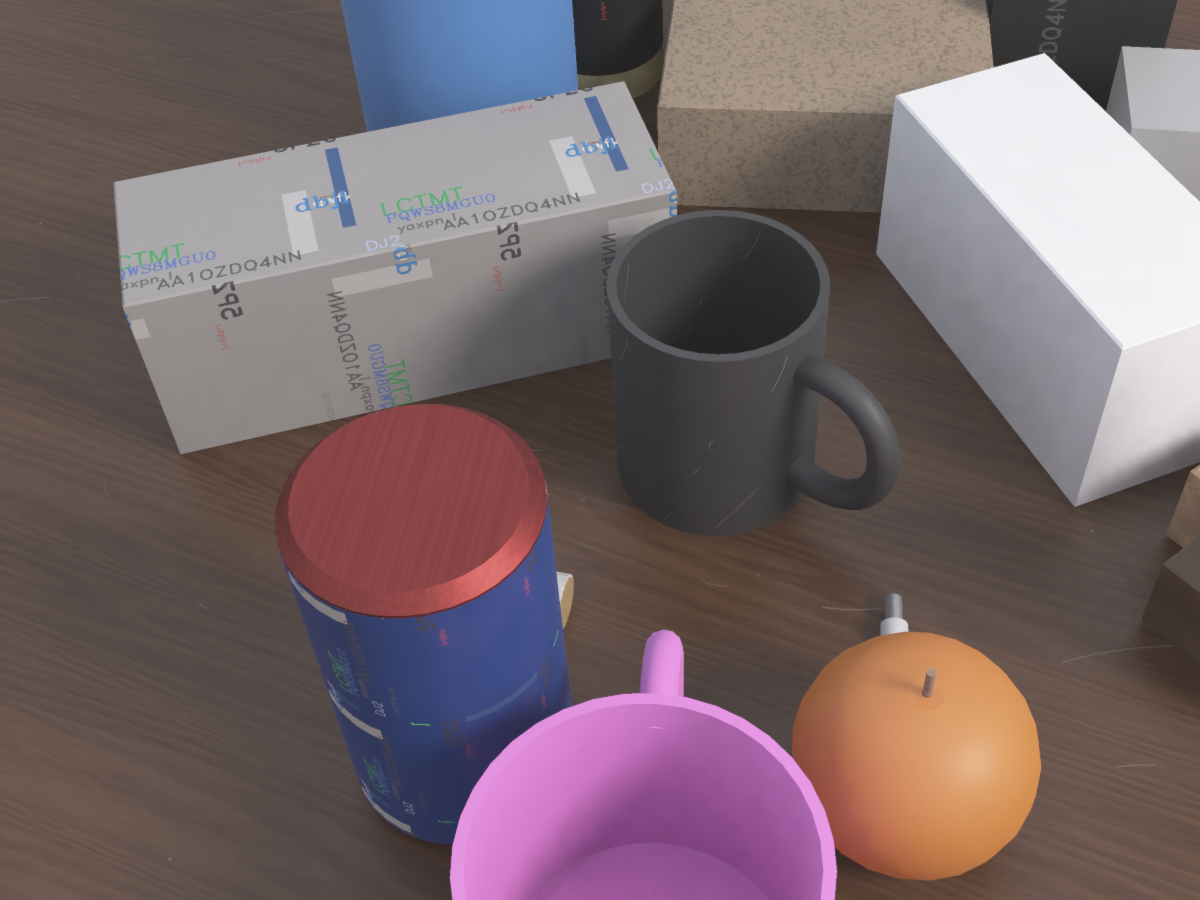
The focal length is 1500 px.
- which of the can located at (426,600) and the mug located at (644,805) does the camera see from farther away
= mug
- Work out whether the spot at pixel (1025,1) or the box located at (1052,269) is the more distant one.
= spot at pixel (1025,1)
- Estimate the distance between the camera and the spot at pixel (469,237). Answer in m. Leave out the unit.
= 0.496
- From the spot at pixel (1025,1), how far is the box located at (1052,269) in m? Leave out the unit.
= 0.179
